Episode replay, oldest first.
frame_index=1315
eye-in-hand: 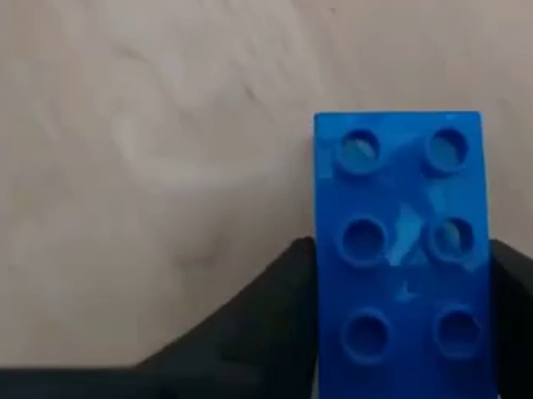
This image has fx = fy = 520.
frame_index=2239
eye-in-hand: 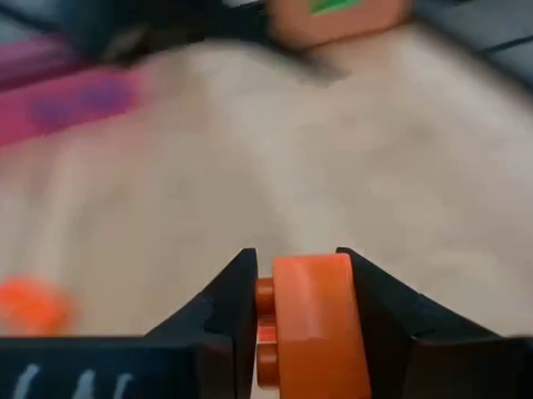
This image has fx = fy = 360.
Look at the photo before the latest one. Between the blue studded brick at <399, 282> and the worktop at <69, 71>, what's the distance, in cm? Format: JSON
{"result_cm": 8.5}
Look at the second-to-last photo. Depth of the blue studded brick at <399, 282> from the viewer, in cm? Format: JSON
{"result_cm": 9.0}
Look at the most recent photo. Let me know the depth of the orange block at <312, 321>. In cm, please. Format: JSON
{"result_cm": 7.8}
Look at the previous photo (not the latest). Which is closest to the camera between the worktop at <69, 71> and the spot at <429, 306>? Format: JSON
{"result": "spot at <429, 306>"}
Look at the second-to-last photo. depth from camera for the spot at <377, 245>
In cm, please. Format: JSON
{"result_cm": 9.2}
